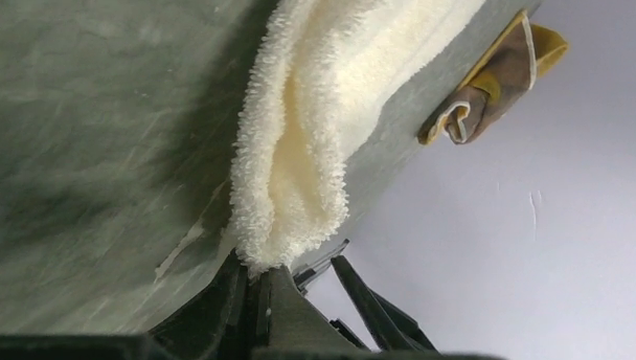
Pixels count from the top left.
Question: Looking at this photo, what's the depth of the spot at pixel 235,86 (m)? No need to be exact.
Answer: It's 0.15 m away.

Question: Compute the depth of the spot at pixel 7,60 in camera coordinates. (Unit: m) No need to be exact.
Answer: That's 0.07 m.

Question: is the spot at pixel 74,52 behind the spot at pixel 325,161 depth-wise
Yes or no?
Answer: No.

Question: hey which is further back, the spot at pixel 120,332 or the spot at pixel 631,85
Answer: The more distant is the spot at pixel 631,85.

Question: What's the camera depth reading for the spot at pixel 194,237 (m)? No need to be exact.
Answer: 0.20 m.

